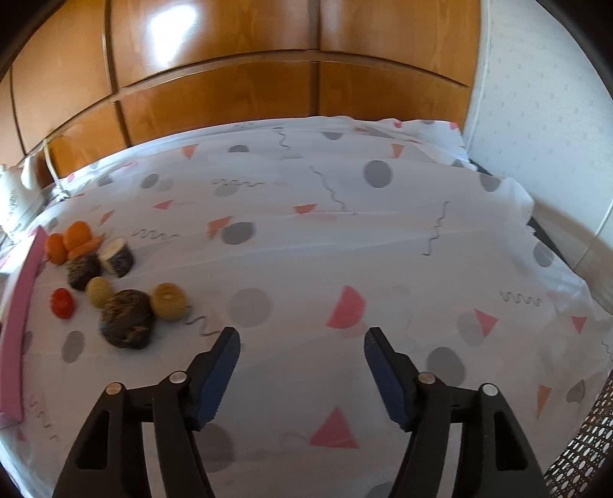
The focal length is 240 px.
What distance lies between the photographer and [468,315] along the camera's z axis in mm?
147

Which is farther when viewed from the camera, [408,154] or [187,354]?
[408,154]

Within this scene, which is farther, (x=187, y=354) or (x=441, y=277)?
(x=441, y=277)

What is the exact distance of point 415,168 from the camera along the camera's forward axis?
21.4 cm

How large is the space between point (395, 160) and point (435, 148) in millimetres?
185

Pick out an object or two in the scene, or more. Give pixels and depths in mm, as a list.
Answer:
- loose fruits [127, 321]: 120 mm

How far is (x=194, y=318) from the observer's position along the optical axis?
149mm

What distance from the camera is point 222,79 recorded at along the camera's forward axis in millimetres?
305

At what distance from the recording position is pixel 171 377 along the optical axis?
70 mm

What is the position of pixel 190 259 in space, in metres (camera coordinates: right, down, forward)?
(-0.094, -0.006, 0.186)

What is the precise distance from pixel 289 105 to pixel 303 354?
1.400 ft

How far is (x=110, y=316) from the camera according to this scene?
11.7 centimetres

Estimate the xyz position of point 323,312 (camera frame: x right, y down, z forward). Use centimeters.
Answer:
(1.5, 3.0, 15.3)

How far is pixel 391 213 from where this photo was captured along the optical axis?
0.733ft

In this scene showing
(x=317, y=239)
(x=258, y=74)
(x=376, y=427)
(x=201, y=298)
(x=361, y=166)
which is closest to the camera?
(x=376, y=427)

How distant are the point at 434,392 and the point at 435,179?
0.735 ft

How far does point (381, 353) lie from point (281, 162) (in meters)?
0.25

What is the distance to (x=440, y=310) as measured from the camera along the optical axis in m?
0.15
